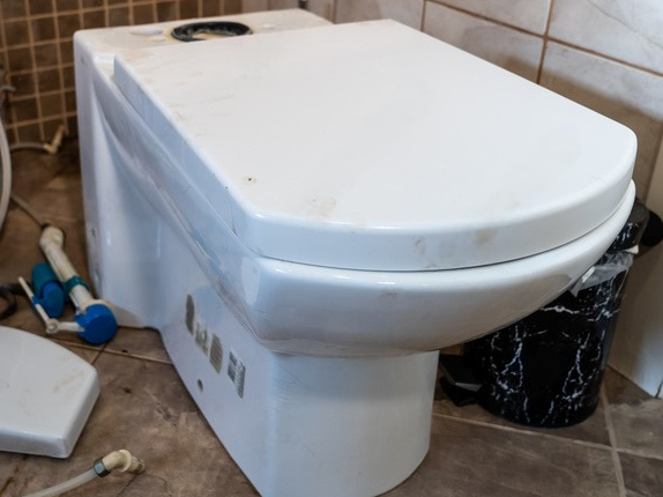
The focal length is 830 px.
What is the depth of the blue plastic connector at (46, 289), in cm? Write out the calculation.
Opposite edges: (36, 263), (59, 317)
True size ≈ 8.0 cm
Apparent size = sqrt((59 - 36)^2 + (317 - 263)^2) = 59 px
Depth = focal length * true size / apparent size = 830 * 8.0 / 59 = 112.5 cm
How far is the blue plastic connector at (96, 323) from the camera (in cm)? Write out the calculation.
Opposite edges: (74, 321), (117, 321)
True size ≈ 5.5 cm
Apparent size = 117 - 74 = 43 px
Depth = focal length * true size / apparent size = 830 * 5.5 / 43 = 106.2 cm
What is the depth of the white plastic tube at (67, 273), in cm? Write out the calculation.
Opposite edges: (44, 226), (84, 310)
True size ≈ 13.4 cm
Apparent size = sqrt((84 - 44)^2 + (310 - 226)^2) = 93 px
Depth = focal length * true size / apparent size = 830 * 13.4 / 93 = 119.6 cm
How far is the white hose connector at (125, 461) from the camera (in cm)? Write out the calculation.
Opposite edges: (101, 461), (142, 461)
True size ≈ 4.3 cm
Apparent size = 142 - 101 = 41 px
Depth = focal length * true size / apparent size = 830 * 4.3 / 41 = 87.0 cm
